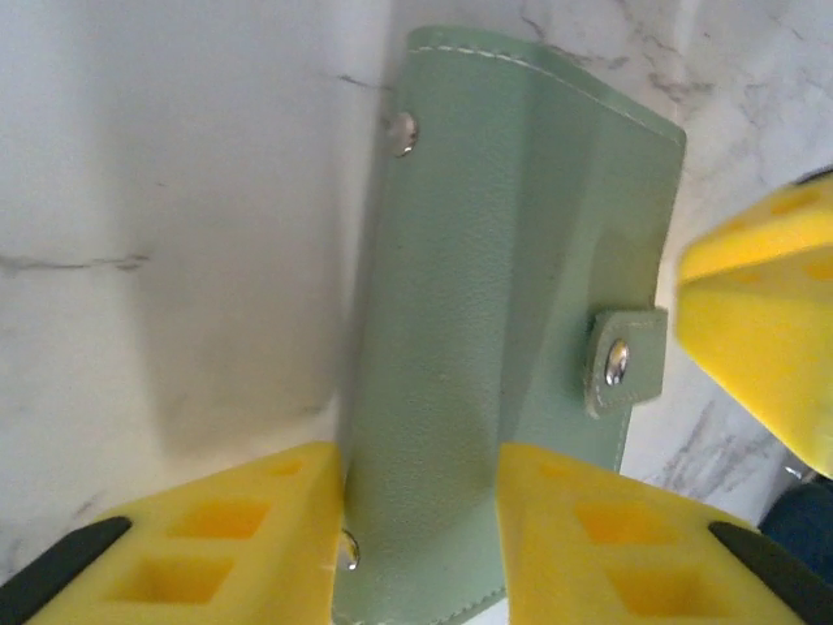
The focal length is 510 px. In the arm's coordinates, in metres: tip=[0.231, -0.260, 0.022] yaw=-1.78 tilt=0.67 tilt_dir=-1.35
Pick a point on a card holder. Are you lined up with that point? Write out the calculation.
Card holder: at (508, 222)
Going straight down, the gripper lands at: (419, 469)
Offset right in the picture ≈ 0.011 m
Offset up in the picture ≈ 0.046 m
Picture right, in the arm's axes = (cos(yaw), sin(yaw)) = (cos(-1.78), sin(-1.78)) = (-0.208, -0.978)
Picture up, in the arm's axes = (-sin(yaw), cos(yaw)) = (0.978, -0.208)
Move = offset right × picture right + offset up × picture up = 0.011 × (-0.208, -0.978) + 0.046 × (0.978, -0.208) = (0.043, -0.020) m
Goal = tip + move = (0.231, -0.260) + (0.043, -0.020) = (0.274, -0.280) m
Length of the move = √(0.043² + (-0.020)²) = 0.047 m
Lined up (within 0.02 m)? 0.047 ≥ 0.02, so no
